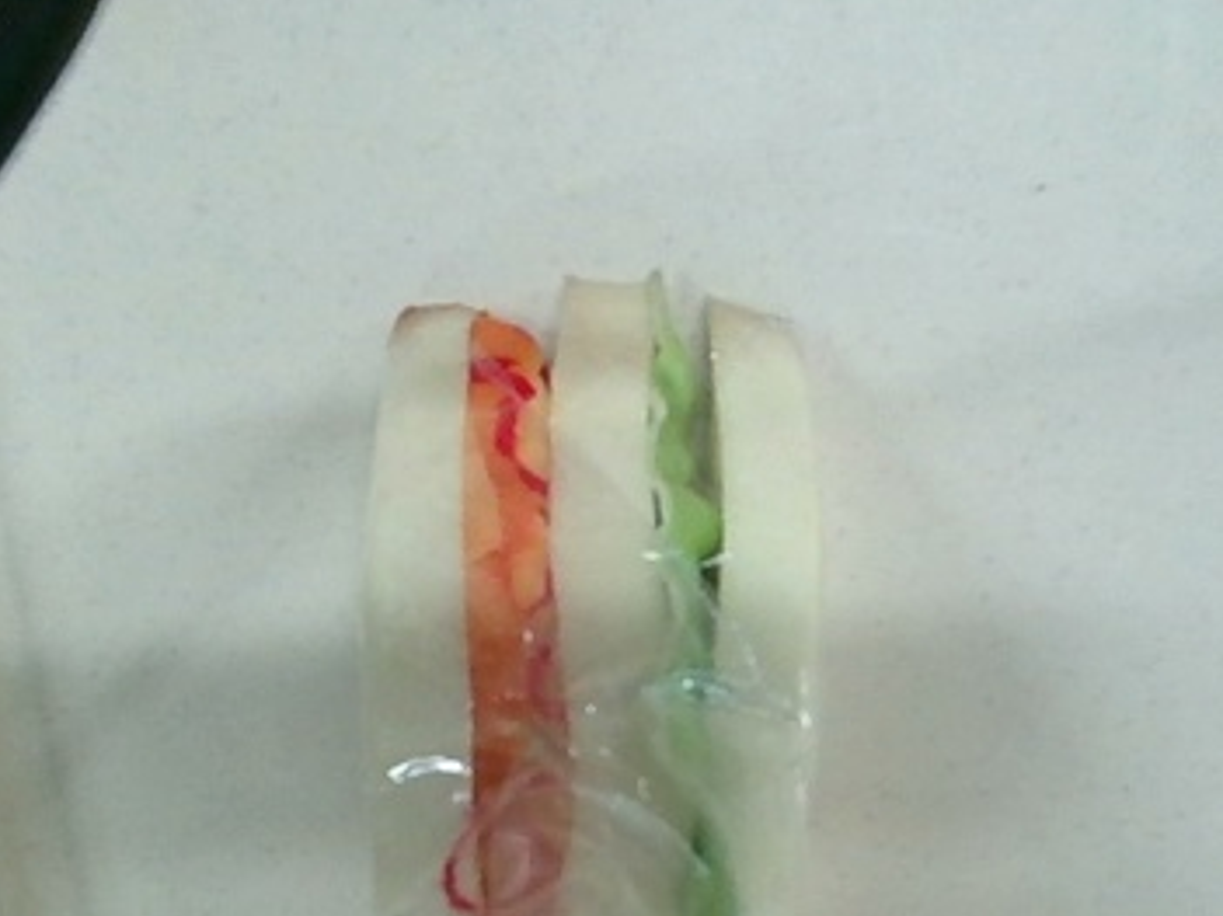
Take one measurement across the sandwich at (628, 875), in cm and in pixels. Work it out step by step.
True size ≈ 4.2 cm
Edge pixels: (374, 875), (806, 875)
Size in pixels = 806 - 374 = 432 px
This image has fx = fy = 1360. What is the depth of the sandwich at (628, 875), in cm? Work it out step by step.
Distance = focal length × true size / size in pixels = 1360 × 4.2 / 432 = 13.2 cm
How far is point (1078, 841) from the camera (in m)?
0.184
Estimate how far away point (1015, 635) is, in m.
0.179
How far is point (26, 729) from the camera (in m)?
0.192
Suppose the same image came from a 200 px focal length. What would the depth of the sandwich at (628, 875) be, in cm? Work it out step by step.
Distance = focal length × true size / size in pixels = 200 × 4.2 / 432 = 1.9 cm
